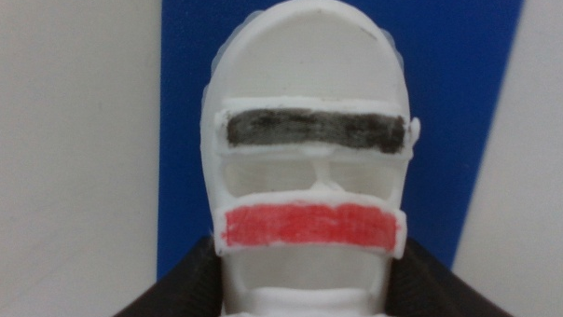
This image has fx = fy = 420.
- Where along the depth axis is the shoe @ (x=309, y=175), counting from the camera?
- ~10.0 cm
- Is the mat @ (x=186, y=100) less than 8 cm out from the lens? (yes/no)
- No
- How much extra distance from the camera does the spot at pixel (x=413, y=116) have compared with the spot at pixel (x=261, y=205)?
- ~4.4 cm
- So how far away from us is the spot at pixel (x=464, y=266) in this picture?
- ~16.2 cm
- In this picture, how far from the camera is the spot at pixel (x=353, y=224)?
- ~9.5 cm
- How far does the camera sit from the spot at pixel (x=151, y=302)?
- ~8.0 cm
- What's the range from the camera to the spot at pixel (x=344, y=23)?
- ~10.5 cm
